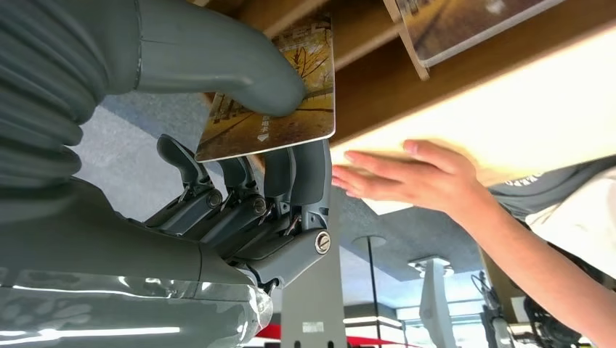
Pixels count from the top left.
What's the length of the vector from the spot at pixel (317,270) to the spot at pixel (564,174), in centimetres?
62.3 centimetres
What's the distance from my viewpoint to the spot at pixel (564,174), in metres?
0.621 metres
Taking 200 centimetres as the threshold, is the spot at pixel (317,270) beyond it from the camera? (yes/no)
No
